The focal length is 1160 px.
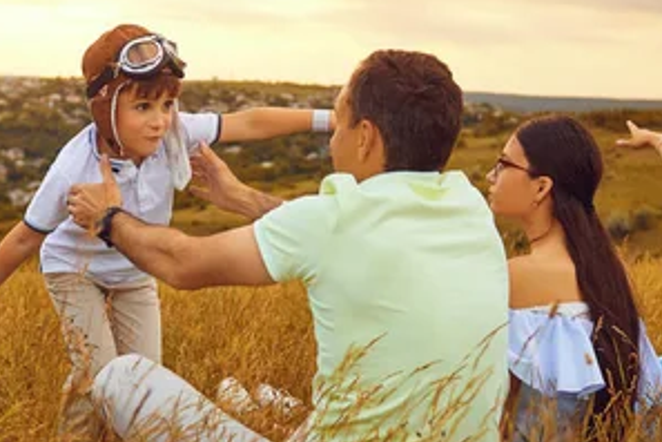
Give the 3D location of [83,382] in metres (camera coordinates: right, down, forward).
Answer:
(-0.82, 0.53, 3.84)

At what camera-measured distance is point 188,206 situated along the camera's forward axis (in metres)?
21.8

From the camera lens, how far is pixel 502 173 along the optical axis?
4267 mm

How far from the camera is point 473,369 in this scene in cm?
329

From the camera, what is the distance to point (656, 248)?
12606 mm

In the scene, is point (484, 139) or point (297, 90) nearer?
point (484, 139)

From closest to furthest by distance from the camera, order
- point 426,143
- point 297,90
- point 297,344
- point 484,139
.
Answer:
point 426,143, point 297,344, point 484,139, point 297,90

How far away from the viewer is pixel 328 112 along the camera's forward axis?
5.19 m

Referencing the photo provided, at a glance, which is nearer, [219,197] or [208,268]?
[208,268]

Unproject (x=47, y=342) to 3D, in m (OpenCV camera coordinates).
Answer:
(-1.39, 0.59, 5.66)

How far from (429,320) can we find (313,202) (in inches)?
18.1

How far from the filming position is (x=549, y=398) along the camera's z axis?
3950 mm

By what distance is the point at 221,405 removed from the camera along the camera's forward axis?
416 cm

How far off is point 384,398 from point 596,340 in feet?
3.94

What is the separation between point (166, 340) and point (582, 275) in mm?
2882

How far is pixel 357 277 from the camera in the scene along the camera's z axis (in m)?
3.21

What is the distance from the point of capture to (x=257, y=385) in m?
5.46

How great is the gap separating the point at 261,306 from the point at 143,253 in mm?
3230

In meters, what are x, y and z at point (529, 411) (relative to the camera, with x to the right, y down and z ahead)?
(0.68, 0.66, 4.09)

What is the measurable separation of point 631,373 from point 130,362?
1.80 m

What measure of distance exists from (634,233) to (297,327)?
8.78 m

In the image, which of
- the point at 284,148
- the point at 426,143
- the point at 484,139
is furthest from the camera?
the point at 284,148

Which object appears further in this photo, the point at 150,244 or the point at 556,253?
the point at 556,253
